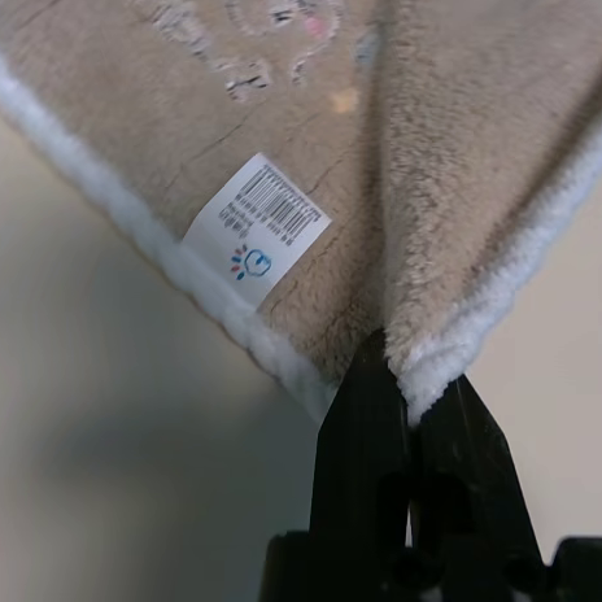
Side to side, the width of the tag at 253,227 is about 1.0in.
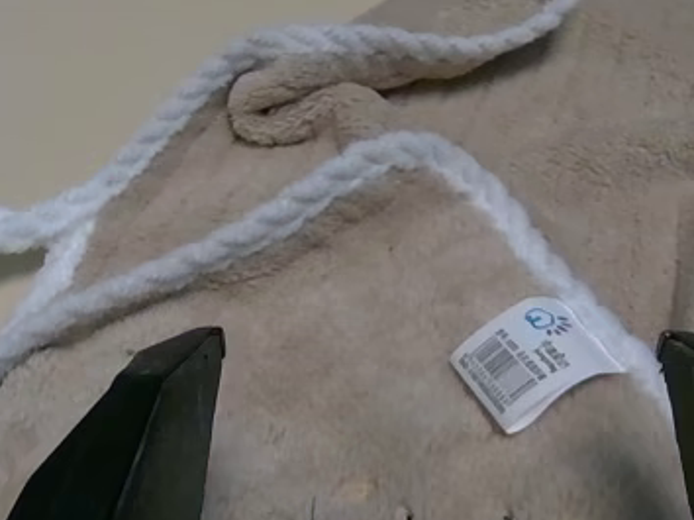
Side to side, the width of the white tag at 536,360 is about 1.1in.
